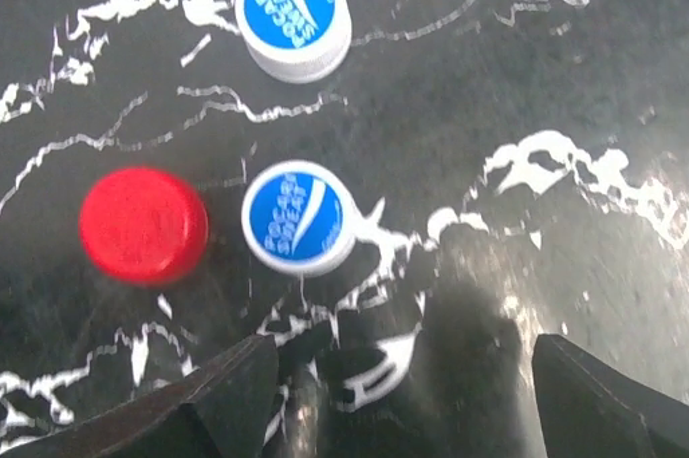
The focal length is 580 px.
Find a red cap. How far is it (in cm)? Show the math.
Position in the image: (144, 221)
Edge pixels: (79, 226), (207, 226)
Apparent size = 207 - 79 = 128 px
Actual size ~ 3.2 cm
Depth = focal length * actual size / apparent size = 580 * 3.2 / 128 = 14.5 cm
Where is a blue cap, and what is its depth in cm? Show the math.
Position in the image: (298, 210)
Edge pixels: (241, 217), (353, 217)
Apparent size = 353 - 241 = 112 px
Actual size ~ 2.9 cm
Depth = focal length * actual size / apparent size = 580 * 2.9 / 112 = 15.0 cm
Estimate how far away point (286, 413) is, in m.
0.167
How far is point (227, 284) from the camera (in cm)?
16.6
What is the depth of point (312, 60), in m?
0.158
